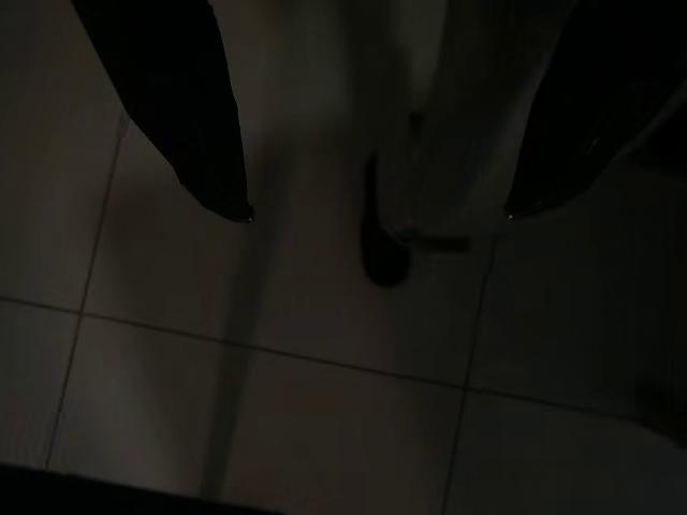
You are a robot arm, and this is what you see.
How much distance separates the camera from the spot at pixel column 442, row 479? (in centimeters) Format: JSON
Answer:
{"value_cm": 61.9}
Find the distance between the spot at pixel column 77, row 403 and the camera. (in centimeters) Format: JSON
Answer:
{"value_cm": 61.7}
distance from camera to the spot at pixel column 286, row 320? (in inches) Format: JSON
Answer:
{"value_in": 24.3}
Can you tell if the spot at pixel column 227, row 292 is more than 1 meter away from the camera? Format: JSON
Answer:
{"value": false}
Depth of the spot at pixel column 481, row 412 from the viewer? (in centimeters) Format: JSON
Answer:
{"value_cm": 61.9}
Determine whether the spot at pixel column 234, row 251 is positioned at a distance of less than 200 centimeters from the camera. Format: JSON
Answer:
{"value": true}
